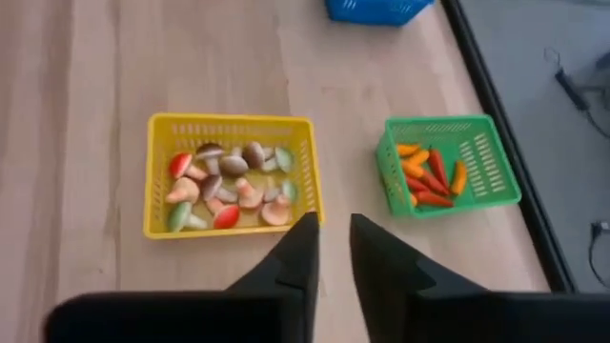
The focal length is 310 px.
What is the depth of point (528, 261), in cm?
39.9
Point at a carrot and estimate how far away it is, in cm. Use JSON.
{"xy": [460, 174], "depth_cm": 39.4}
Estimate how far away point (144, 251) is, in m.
0.286
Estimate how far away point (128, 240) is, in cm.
28.5
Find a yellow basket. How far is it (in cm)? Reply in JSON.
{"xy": [181, 131], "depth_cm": 29.7}
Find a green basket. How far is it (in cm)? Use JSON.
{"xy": [462, 134], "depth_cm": 40.1}
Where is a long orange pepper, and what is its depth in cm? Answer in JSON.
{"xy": [435, 160], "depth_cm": 39.3}
